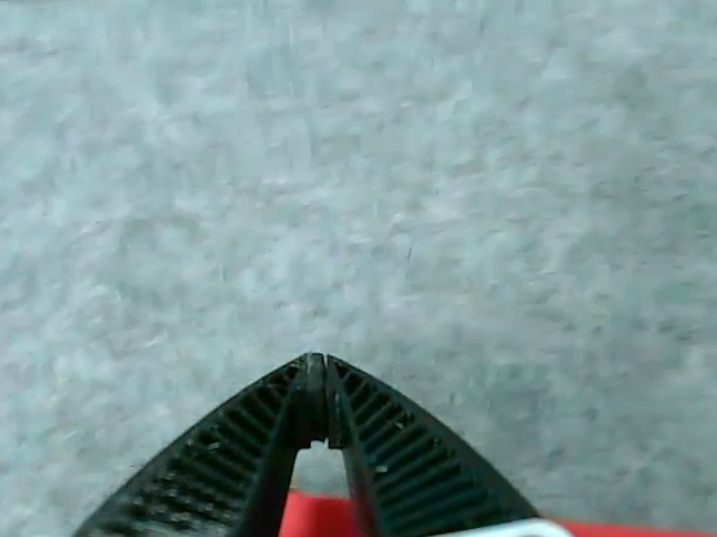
**Estimate the distance between the camera and point (45, 123).**
That's 0.227m.

**Estimate the distance between the camera and point (479, 194).**
That's 0.200m.

**Estimate the distance between the camera and point (375, 205).**
That's 0.200m.

**Estimate the distance between the camera and point (250, 470).**
That's 0.096m.

**Estimate the distance between the camera and point (287, 16).**
That's 0.239m.

**Estimate the distance between the camera and point (347, 369).**
That's 0.124m.

